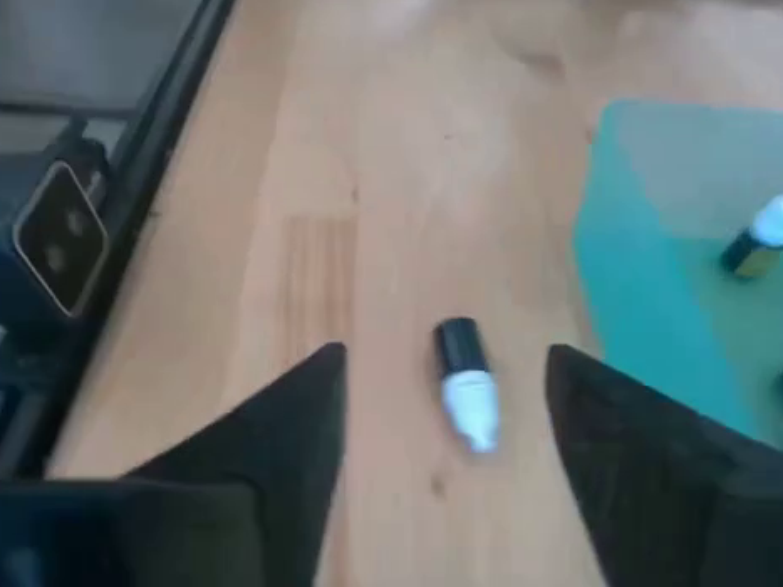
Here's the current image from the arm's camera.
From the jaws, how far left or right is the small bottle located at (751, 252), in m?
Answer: 0.149 to the right
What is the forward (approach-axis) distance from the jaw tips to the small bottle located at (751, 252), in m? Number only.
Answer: 0.139
